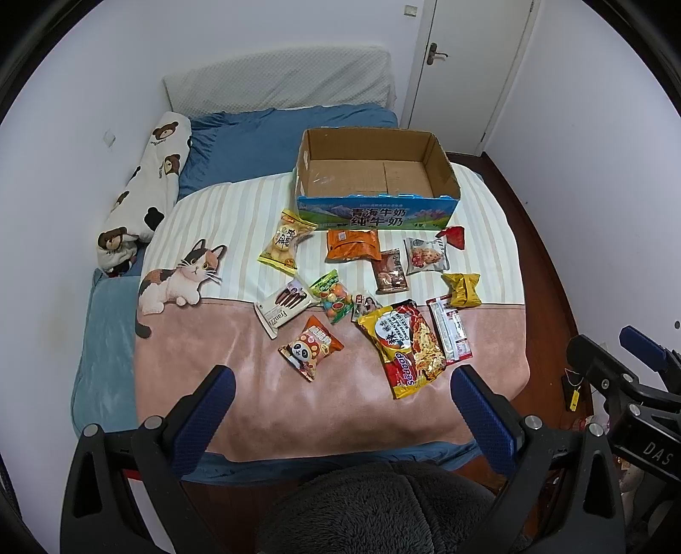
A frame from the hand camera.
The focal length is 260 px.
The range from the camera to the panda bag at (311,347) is 16.1in.
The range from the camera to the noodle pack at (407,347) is 16.2in.
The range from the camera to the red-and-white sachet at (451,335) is 17.2in.
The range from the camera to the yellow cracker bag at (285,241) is 19.0in.
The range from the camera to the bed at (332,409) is 15.7in.
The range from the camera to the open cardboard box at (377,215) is 19.0in.
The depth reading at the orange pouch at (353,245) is 19.5in.
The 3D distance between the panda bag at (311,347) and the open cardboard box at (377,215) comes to 10.7in.
